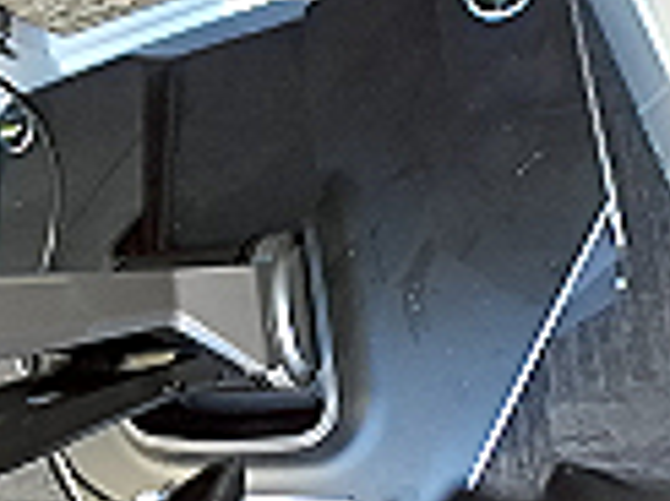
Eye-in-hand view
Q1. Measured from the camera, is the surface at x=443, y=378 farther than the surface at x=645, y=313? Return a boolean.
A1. False

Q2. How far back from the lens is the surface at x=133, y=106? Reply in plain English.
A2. The surface at x=133, y=106 sits 51.6 centimeters from the camera.

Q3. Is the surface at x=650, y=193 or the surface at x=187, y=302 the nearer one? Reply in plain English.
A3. From the camera's viewpoint, the closer of the surface at x=650, y=193 and the surface at x=187, y=302 is the surface at x=187, y=302.

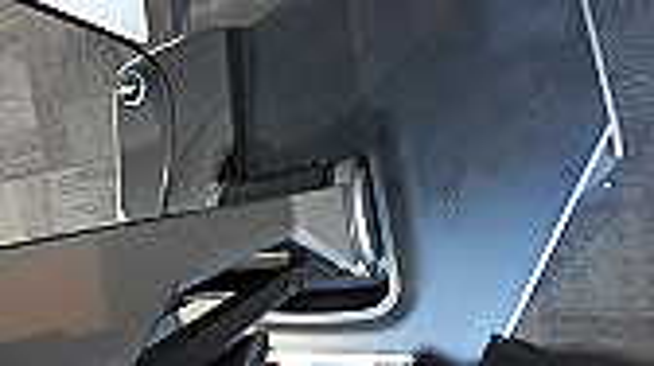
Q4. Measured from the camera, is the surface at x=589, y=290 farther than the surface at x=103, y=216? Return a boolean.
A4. False

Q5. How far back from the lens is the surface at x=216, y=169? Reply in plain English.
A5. The surface at x=216, y=169 sits 47.8 centimeters from the camera.

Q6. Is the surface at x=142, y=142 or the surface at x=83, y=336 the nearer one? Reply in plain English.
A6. From the camera's viewpoint, the closer of the surface at x=142, y=142 and the surface at x=83, y=336 is the surface at x=83, y=336.

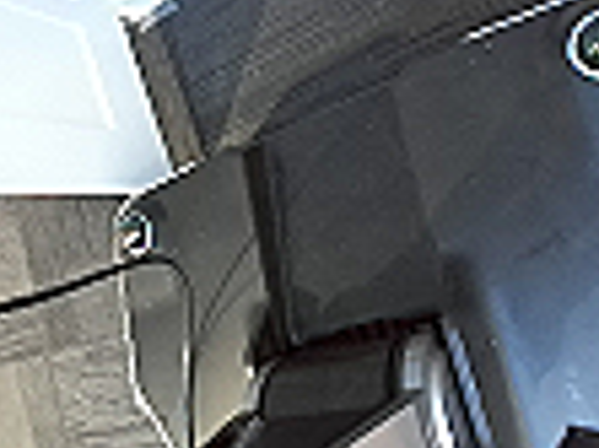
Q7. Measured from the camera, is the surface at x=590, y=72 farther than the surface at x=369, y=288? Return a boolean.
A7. False

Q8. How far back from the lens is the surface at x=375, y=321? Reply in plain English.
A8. The surface at x=375, y=321 sits 46.8 centimeters from the camera.

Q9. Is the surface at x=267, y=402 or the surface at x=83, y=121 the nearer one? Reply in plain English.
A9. From the camera's viewpoint, the closer of the surface at x=267, y=402 and the surface at x=83, y=121 is the surface at x=267, y=402.

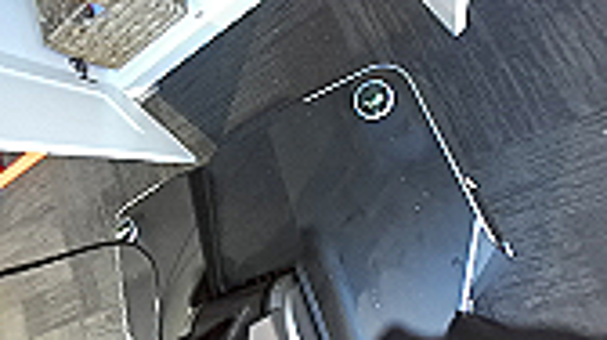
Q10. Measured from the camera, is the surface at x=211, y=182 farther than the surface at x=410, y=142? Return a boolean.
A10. True

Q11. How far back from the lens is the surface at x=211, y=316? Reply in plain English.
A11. The surface at x=211, y=316 sits 43.1 centimeters from the camera.

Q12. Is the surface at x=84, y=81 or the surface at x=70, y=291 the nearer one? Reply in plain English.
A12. From the camera's viewpoint, the closer of the surface at x=84, y=81 and the surface at x=70, y=291 is the surface at x=84, y=81.

